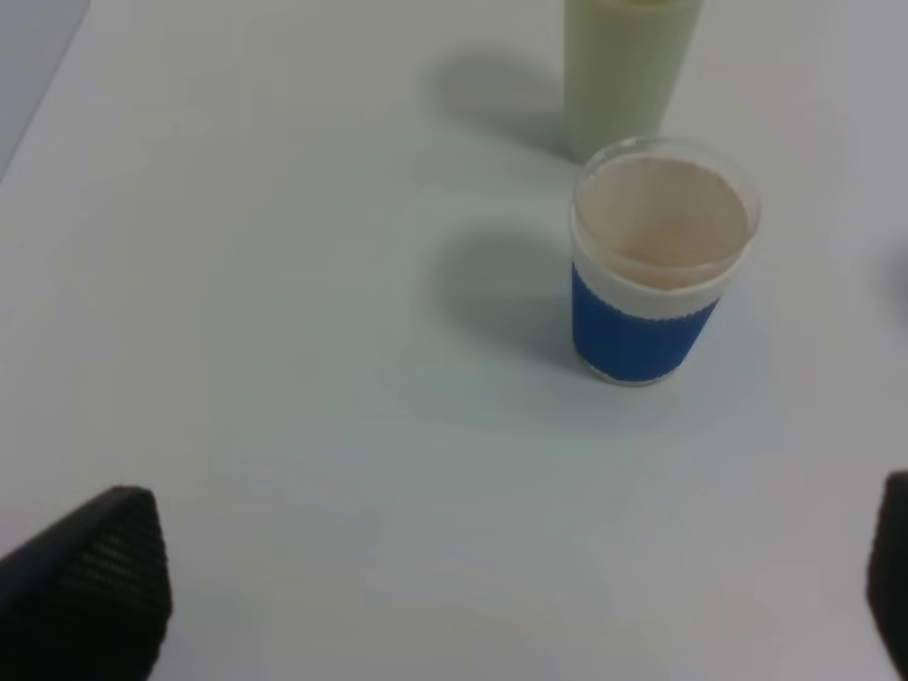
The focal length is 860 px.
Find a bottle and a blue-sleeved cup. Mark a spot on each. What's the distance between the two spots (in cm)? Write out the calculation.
Bottle: at (626, 46), depth ~ 41.1 cm
Blue-sleeved cup: at (667, 212), depth ~ 38.0 cm
Offset across the image ~ 8.4 cm
Depth offset = 41.1 - 38.0 = 3.1 cm
Straight-line distance = sqrt(offset across the image**2 + depth offset**2) = sqrt(8.4**2 + 3.1**2) = 9.0 cm
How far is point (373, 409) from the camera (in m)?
0.405
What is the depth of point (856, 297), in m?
0.443
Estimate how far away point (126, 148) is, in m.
0.509
